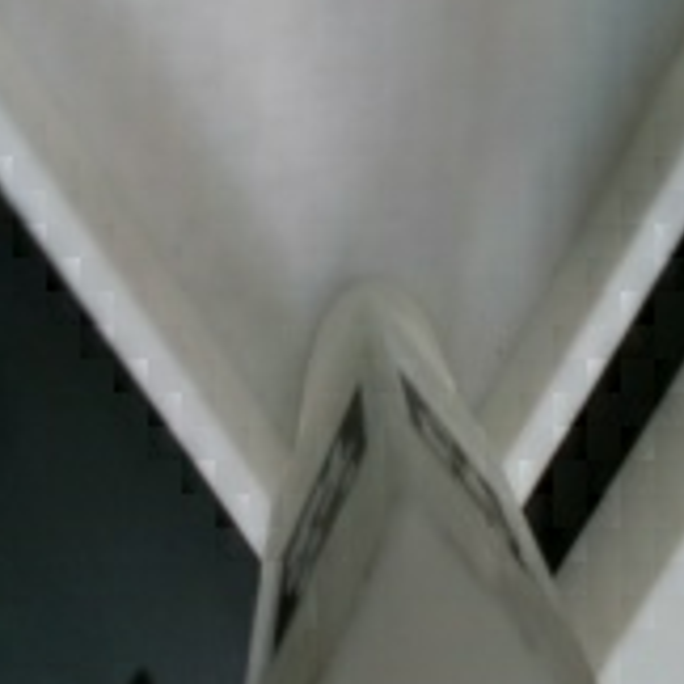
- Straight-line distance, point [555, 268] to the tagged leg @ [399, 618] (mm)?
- Just about 101 mm.
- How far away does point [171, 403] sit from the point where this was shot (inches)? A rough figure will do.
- Somewhere near 5 in.
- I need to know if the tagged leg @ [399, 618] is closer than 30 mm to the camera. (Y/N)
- N
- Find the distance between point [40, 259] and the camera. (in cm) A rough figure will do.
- Looks like 15 cm.
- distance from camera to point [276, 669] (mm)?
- Close to 76 mm.
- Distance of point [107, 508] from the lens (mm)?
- 161 mm from the camera.
